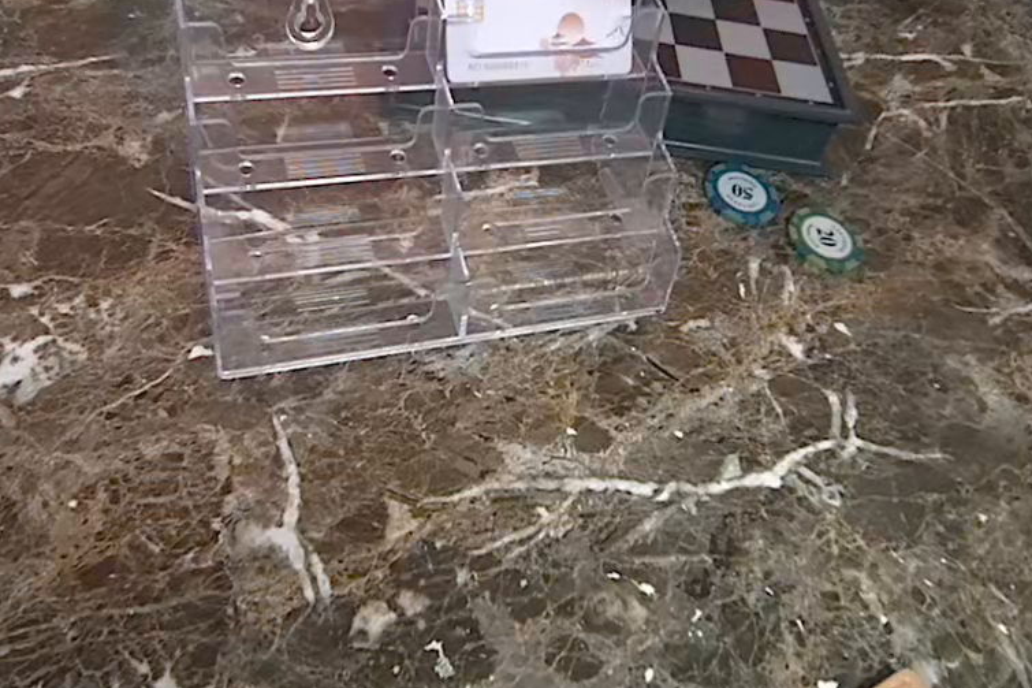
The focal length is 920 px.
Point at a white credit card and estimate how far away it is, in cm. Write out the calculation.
Position in the image: (540, 7)
Edge pixels: (444, 9), (631, 0)
Apparent size = sqrt((631 - 444)^2 + (9 - 0)^2) = 187 px
Real size: about 8.4 cm
Distance from the camera = focal length * real size / apparent size = 920 * 8.4 / 187 = 41.3 cm
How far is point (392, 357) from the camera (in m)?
0.381
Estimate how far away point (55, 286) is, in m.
0.369
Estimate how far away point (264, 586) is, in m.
0.313
